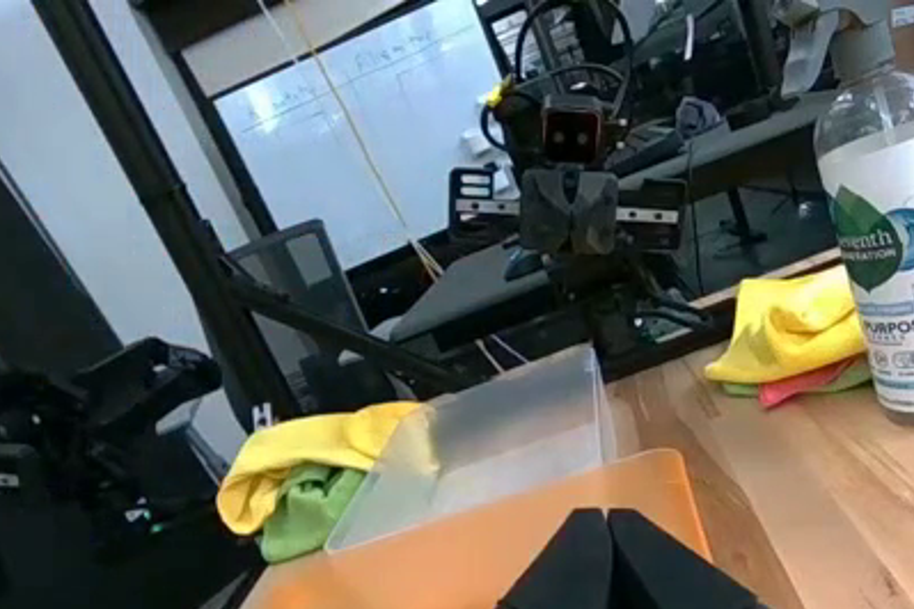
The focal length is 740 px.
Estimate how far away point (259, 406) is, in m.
0.793
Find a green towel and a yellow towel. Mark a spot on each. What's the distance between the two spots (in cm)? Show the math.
Green towel: pixel (317, 491), depth ~ 67.2 cm
Yellow towel: pixel (324, 438), depth ~ 71.8 cm
Gap across the image ~ 4.7 cm
Depth gap = 71.8 - 67.2 = 4.6 cm
Total distance = sqrt(gap across the image**2 + depth gap**2) = sqrt(4.7**2 + 4.6**2) = 6.6 cm
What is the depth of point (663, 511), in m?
0.420
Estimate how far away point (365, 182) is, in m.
3.454
